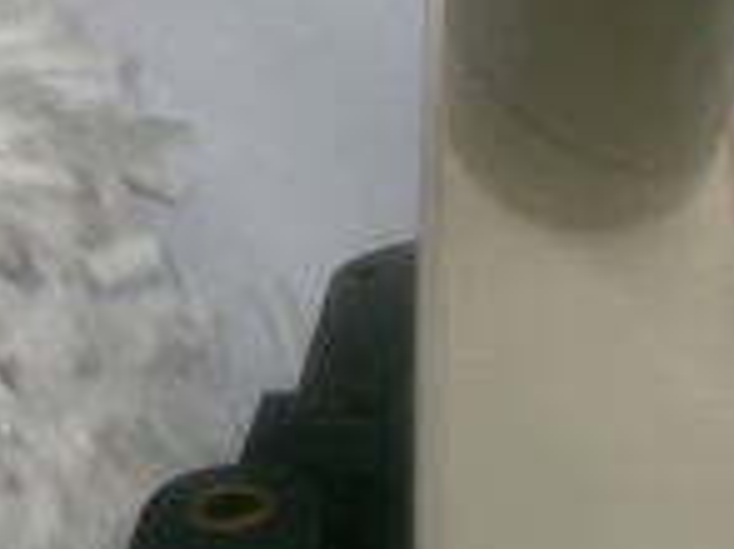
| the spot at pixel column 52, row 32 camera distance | 28.0 centimetres |
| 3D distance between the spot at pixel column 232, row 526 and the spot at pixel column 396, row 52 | 24.1 centimetres |
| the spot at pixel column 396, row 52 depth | 29.9 centimetres |
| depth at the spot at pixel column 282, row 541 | 6.9 centimetres |
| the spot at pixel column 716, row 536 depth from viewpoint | 7.3 centimetres |
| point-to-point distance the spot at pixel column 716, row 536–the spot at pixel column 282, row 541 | 3.0 centimetres |
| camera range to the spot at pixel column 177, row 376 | 22.8 centimetres |
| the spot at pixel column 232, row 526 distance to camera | 7.1 centimetres |
